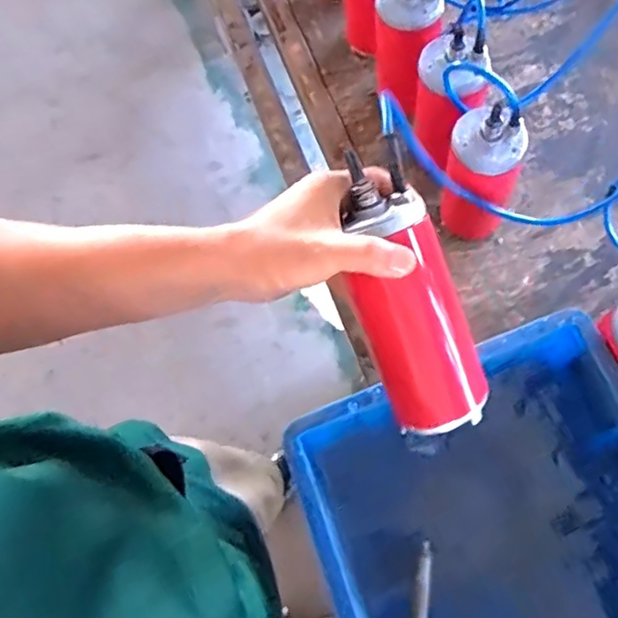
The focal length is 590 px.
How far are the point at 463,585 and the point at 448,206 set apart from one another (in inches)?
16.47

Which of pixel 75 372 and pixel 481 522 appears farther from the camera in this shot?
pixel 75 372

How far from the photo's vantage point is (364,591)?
0.606m

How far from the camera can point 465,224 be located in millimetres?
696

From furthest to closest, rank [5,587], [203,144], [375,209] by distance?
[203,144]
[375,209]
[5,587]

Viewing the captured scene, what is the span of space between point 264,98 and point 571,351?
1.792 ft

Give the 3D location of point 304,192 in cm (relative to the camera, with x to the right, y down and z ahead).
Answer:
(-0.1, -8.3, 41.7)

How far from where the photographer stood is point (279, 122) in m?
0.792

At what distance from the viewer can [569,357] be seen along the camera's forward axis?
20.86 inches

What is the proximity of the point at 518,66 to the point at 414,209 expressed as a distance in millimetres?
499

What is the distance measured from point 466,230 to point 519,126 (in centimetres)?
17.6

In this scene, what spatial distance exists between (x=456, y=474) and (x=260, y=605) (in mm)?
227

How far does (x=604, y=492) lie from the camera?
530 mm

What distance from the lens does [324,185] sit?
41.2 centimetres

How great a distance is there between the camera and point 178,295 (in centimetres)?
42.3

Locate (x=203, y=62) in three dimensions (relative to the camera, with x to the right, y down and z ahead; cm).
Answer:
(-30.4, -73.6, 177.5)

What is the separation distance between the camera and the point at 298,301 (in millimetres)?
1498

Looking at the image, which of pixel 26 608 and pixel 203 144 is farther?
pixel 203 144

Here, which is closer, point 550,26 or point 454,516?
point 454,516

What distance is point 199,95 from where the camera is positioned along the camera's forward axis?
1772 mm

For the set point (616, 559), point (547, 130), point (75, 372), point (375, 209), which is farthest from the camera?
point (75, 372)

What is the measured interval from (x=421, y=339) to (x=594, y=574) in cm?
29.3

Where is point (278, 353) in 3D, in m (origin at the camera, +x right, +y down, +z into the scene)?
(-0.067, 0.108, 1.504)
